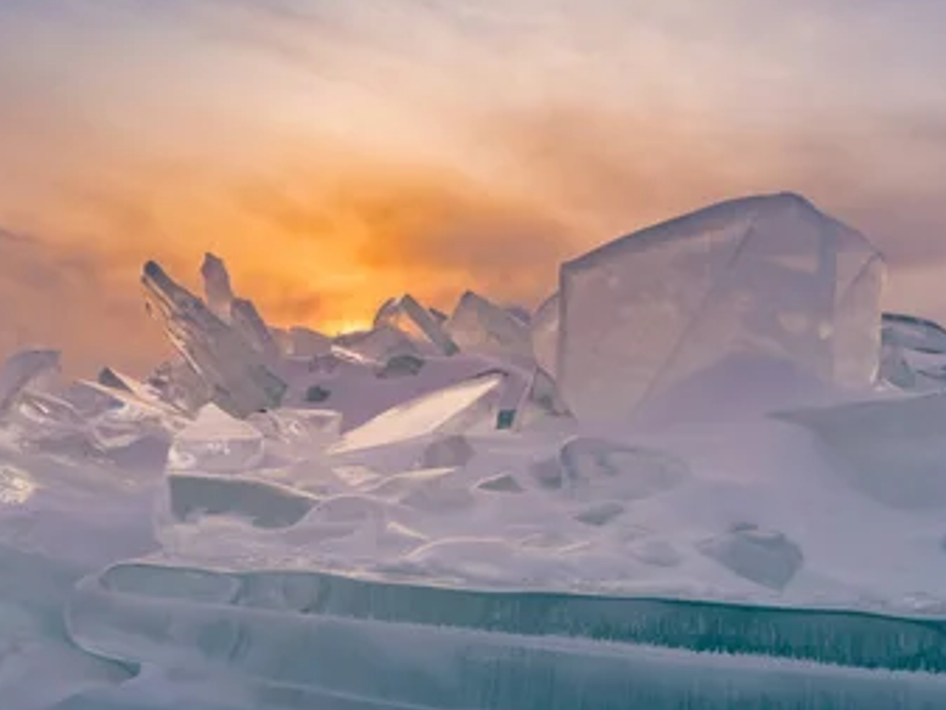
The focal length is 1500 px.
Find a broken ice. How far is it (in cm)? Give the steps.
Location: (720, 304)
Endpoints: (560, 335), (882, 273)
Size in the image = √((882 - 560)² + (335 - 273)²) = 328 px
Actual size ≈ 78.0 cm
Depth = focal length · actual size / size in the image = 1500 · 78.0 / 328 = 356.7 cm
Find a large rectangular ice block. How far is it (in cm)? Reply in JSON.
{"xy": [602, 666], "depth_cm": 249.0}
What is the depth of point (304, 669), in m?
2.658
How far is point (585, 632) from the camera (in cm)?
250.8
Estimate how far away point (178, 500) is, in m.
3.391
